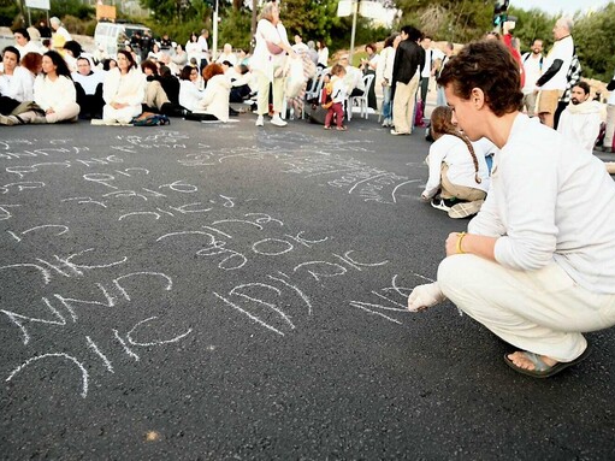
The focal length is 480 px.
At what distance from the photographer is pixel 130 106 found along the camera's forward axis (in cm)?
912

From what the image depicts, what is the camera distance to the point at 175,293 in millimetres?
2813

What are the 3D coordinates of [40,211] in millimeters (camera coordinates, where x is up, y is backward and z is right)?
(160, -4062, -2203)

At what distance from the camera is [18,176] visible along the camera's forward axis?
5072mm

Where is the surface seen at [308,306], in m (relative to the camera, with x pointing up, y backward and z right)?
(-0.43, -2.73, 0.01)

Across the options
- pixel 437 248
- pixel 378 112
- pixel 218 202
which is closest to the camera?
pixel 437 248

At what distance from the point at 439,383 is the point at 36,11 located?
162 feet

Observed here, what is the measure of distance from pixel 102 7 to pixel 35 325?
37.6 m

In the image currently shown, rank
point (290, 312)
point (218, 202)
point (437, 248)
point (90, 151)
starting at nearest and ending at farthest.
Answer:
point (290, 312) → point (437, 248) → point (218, 202) → point (90, 151)

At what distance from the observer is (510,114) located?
1.91 metres

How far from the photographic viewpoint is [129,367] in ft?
6.95

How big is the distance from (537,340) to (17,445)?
2.08m

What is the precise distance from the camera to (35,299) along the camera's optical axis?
2650 mm

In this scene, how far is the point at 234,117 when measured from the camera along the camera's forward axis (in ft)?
37.0

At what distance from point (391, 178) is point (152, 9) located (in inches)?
1821

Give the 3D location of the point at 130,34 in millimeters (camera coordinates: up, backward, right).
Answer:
(9542, -23674, -8575)

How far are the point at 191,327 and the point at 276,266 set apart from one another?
89 centimetres

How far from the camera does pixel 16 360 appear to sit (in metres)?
2.13

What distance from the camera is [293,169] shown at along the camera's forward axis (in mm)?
6286

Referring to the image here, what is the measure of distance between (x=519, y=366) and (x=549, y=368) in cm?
13

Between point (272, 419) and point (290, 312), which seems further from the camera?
point (290, 312)

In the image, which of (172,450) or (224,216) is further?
(224,216)

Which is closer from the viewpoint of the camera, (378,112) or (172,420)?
(172,420)
